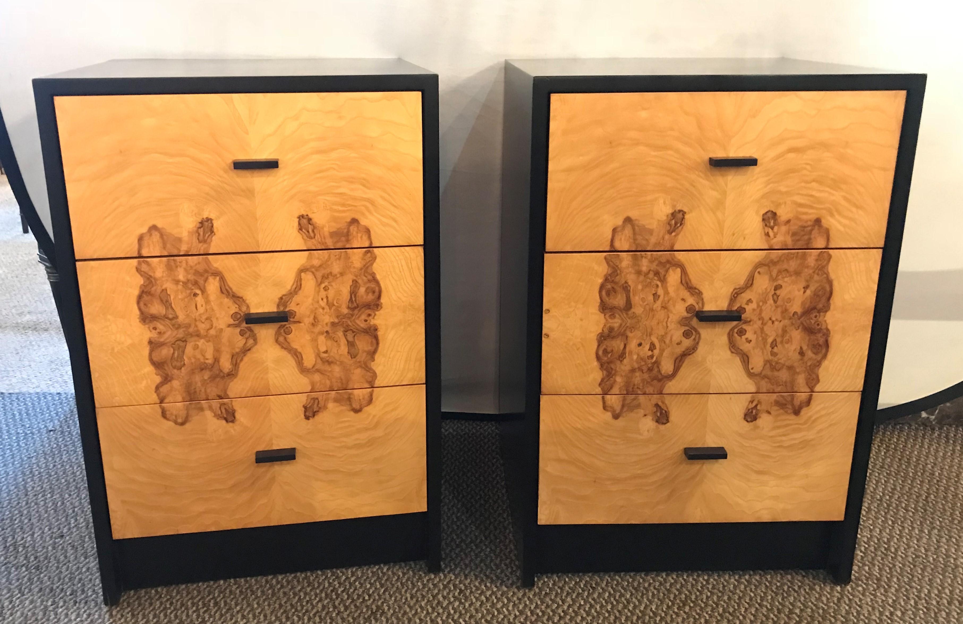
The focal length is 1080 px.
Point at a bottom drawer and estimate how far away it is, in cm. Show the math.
Pixel: (271, 492)
Endpoints: (106, 475), (424, 446)
Apparent span = √((424 − 106)² + (475 − 446)²) = 319 px
Real span ≈ 40.0 cm
Distance from the camera = focal length × real span / apparent span = 1080 × 40.0 / 319 = 135.4 cm
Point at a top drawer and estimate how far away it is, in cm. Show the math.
Pixel: (237, 204)
Endpoints: (64, 172), (419, 166)
Apparent span = √((419 − 64)² + (172 − 166)²) = 355 px
Real span ≈ 41.0 cm
Distance from the camera = focal length × real span / apparent span = 1080 × 41.0 / 355 = 124.7 cm
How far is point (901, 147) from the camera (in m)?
1.271
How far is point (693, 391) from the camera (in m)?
1.347
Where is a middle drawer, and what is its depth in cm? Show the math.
Pixel: (244, 359)
Endpoints: (86, 330), (424, 316)
Apparent span = √((424 − 86)² + (330 − 316)²) = 338 px
Real span ≈ 40.7 cm
Distance from the camera = focal length × real span / apparent span = 1080 × 40.7 / 338 = 130.0 cm
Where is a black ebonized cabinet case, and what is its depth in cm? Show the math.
Pixel: (249, 310)
Endpoints: (226, 64), (276, 572)
Apparent span = √((276 − 226)² + (572 − 64)²) = 510 px
Real span ≈ 61.3 cm
Distance from the camera = focal length × real span / apparent span = 1080 × 61.3 / 510 = 129.8 cm
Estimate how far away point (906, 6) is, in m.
1.581
